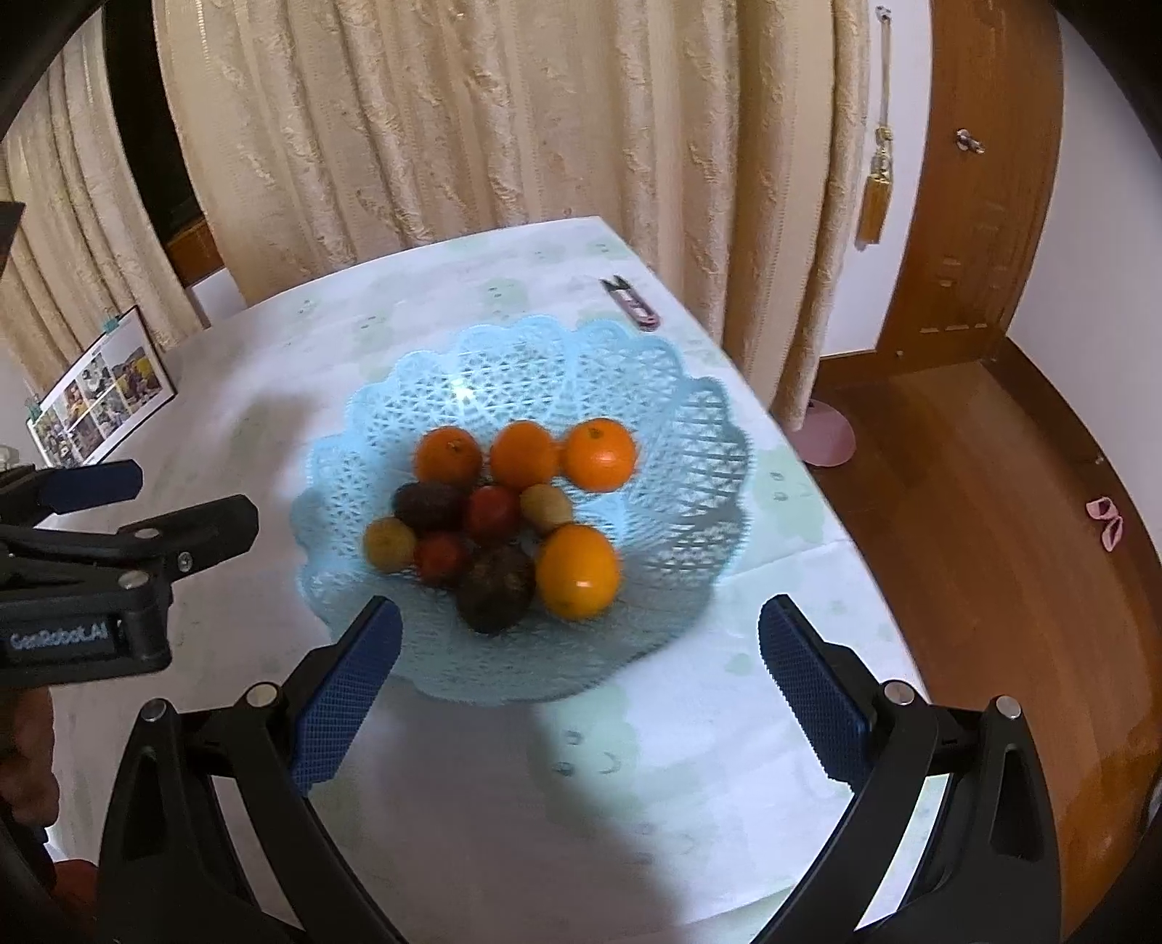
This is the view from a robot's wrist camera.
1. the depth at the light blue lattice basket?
Roughly 8 in.
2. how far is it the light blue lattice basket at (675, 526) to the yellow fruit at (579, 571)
Roughly 2 in.
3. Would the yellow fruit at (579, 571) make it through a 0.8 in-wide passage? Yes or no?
No.
